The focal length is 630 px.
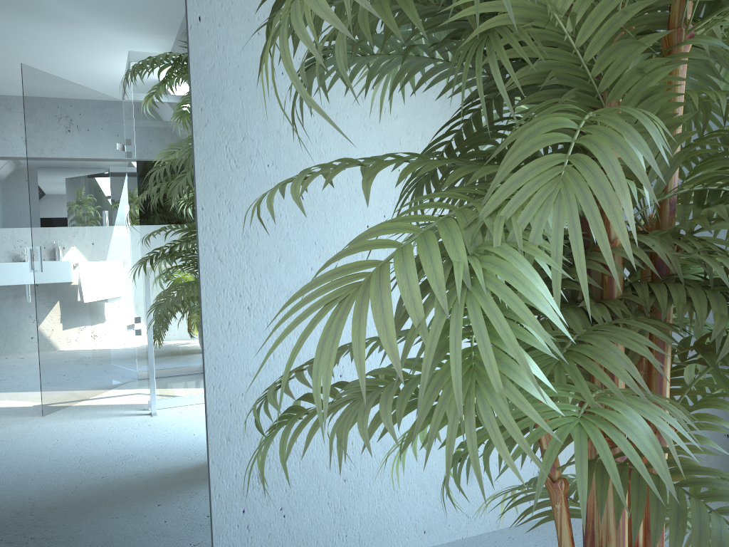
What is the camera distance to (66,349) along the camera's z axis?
1550 millimetres

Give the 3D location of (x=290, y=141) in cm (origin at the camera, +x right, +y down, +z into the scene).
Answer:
(-21, -36, 174)

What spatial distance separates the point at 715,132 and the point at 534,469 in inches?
58.7

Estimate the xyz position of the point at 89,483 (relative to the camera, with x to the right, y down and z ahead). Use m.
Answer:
(-0.69, 0.53, 1.58)

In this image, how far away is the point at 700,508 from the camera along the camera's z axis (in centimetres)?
64

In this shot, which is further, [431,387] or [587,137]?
[587,137]

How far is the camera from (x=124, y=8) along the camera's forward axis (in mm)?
1580

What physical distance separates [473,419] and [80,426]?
1.37 m

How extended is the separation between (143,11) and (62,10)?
0.61 feet

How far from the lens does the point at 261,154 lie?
171 cm

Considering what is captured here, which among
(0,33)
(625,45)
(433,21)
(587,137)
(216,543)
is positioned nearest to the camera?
(587,137)

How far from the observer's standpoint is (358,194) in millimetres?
1826

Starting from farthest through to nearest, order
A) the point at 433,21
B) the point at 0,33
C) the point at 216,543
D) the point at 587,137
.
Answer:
the point at 216,543, the point at 0,33, the point at 433,21, the point at 587,137

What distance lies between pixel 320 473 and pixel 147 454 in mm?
481

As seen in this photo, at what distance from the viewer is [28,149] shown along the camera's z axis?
1.50 m

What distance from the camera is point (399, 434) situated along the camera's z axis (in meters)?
1.90

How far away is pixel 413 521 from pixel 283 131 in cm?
122

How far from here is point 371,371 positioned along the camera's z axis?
2.38 ft

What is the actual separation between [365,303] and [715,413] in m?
2.42

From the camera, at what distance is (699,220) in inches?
28.0

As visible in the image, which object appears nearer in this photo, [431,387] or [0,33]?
[431,387]

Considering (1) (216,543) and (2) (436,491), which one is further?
(2) (436,491)

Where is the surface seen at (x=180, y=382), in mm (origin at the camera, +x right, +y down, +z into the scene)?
(-483, 285, 1659)
